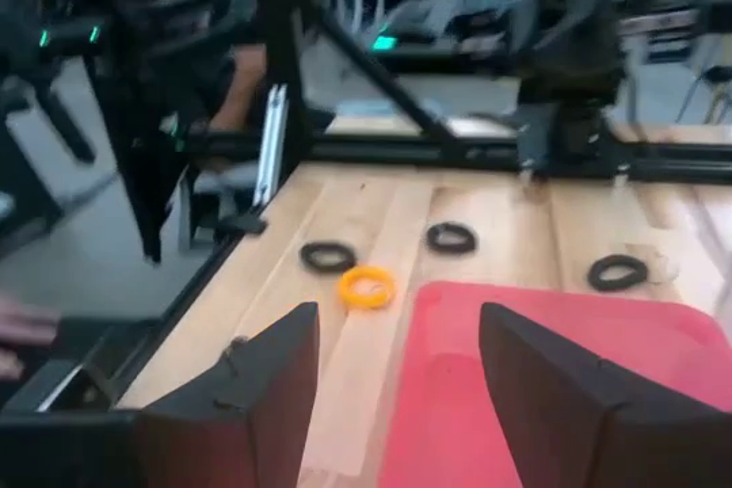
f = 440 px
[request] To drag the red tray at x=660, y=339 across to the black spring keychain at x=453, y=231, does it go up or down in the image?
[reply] up
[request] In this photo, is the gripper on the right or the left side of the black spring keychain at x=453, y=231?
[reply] left
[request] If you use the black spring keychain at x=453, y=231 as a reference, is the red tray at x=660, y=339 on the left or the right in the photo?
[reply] right
